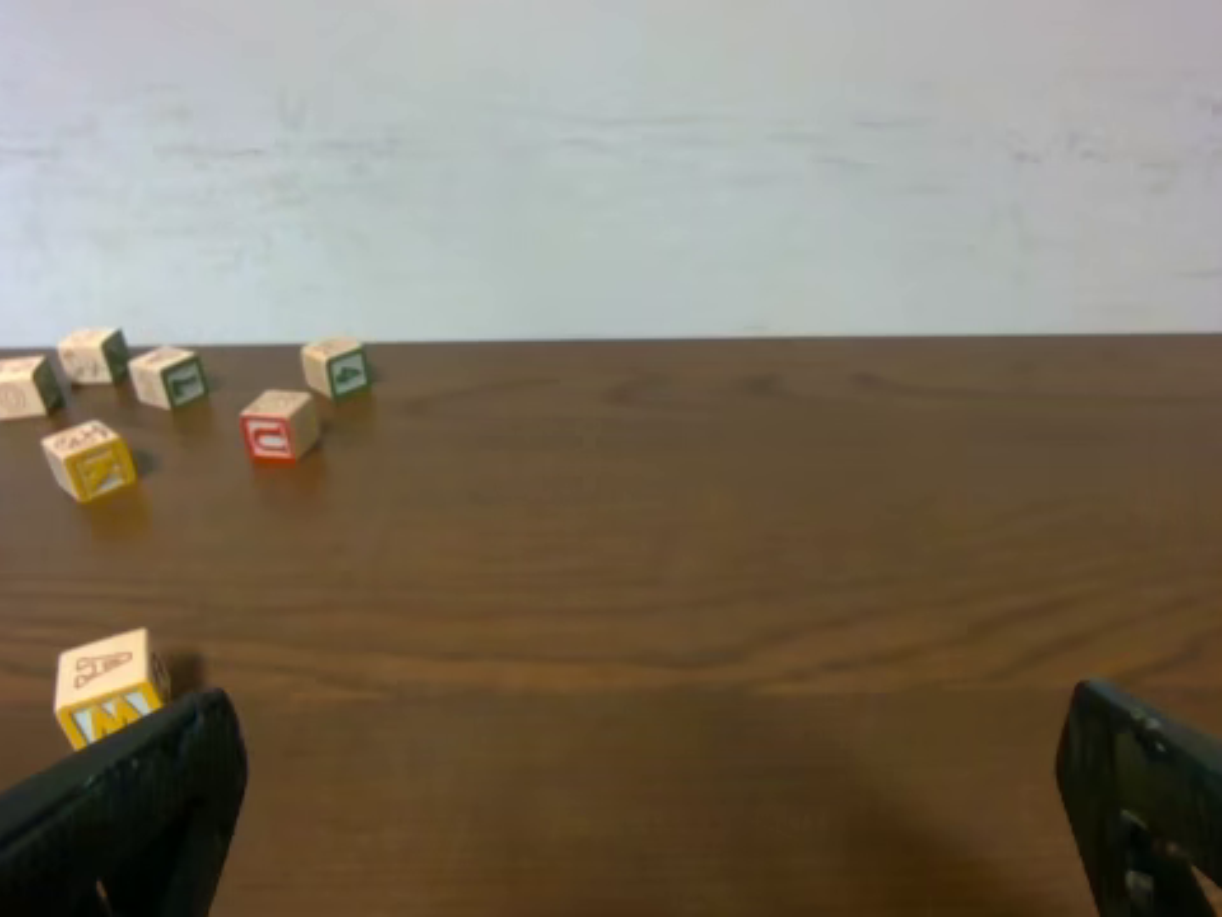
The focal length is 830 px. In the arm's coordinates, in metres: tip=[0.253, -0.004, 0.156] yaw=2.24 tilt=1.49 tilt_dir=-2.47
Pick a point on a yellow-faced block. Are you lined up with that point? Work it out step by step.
Yellow-faced block: at (110, 689)
Going straight down, the gripper lands: below the picture
Gap right in the picture ≈ -0.188 m
Gap up in the picture ≈ 0.142 m
Picture right, in the arm's axes = (cos(yaw), sin(yaw)) = (cos(2.24), sin(2.24)) = (-0.620, 0.784)
Picture up, in the arm's axes = (-sin(yaw), cos(yaw)) = (-0.784, -0.620)
Move = gap right * picture right + gap up * picture up = -0.188 * (-0.620, 0.784) + 0.142 * (-0.784, -0.620) = (0.005, -0.235) m
Target = tip + move = (0.253, -0.004) + (0.005, -0.235) = (0.258, -0.239) m
Length of the move = sqrt(0.005^2 + (-0.235)^2) = 0.235 m
Lined up (within 0.02 m)? 0.235 >= 0.02, so no
